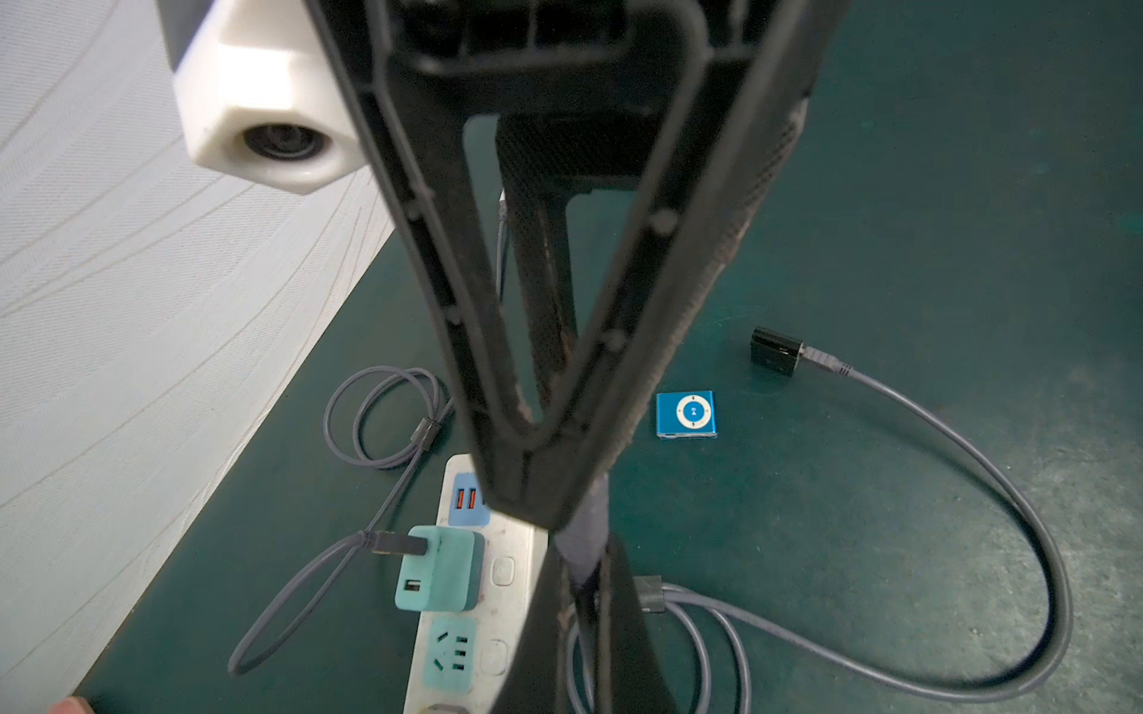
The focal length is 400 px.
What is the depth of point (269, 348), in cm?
47.0
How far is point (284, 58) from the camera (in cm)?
7.2
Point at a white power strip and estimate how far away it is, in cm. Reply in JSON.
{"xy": [466, 643], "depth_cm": 24.1}
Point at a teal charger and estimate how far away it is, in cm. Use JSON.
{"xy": [438, 581], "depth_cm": 22.1}
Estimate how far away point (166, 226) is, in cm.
37.8
